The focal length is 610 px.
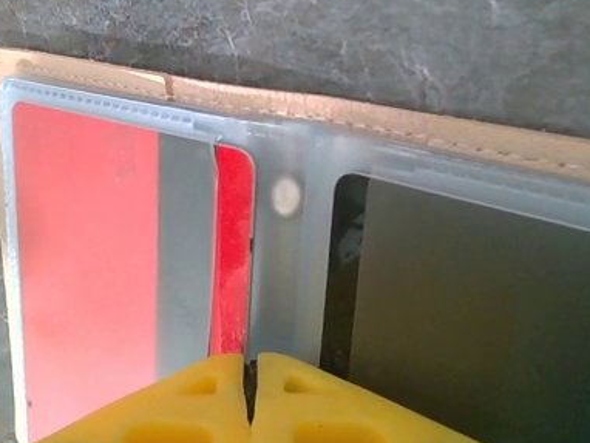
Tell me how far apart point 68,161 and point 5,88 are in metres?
0.03

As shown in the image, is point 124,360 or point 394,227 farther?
point 124,360

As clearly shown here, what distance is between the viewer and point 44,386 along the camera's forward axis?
0.487 feet

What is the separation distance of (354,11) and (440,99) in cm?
1.7

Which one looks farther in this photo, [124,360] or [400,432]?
[124,360]

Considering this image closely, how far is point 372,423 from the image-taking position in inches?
2.88

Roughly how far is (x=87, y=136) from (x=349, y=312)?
0.201ft

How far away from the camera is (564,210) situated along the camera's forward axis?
2.69 inches

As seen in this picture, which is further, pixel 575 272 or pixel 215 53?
pixel 215 53

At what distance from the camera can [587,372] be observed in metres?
0.07

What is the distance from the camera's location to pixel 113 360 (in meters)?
0.13

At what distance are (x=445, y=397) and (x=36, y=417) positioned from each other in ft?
0.38

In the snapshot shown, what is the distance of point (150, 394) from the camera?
0.08 m

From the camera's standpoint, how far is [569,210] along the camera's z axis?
68 mm

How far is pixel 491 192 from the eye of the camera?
72 millimetres

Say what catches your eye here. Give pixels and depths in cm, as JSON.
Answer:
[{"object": "red card", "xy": [82, 257], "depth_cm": 12.4}, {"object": "dark card", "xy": [527, 332], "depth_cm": 7.4}]

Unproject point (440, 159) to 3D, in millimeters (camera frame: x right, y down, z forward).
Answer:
(18, -8, 75)

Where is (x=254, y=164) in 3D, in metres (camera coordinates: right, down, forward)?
(-0.006, -0.009, 0.091)
